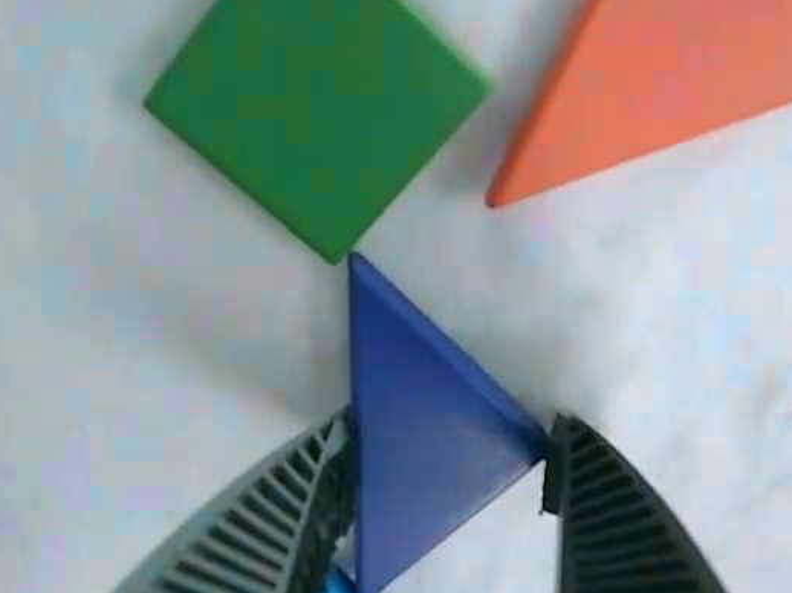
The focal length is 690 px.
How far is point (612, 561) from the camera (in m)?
0.089
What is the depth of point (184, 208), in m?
0.110
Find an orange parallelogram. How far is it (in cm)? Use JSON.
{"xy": [691, 40], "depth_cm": 9.5}
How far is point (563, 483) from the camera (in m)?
0.103
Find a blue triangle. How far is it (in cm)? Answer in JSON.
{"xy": [447, 440], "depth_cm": 11.2}
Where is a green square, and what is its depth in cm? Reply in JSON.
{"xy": [311, 86], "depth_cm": 9.6}
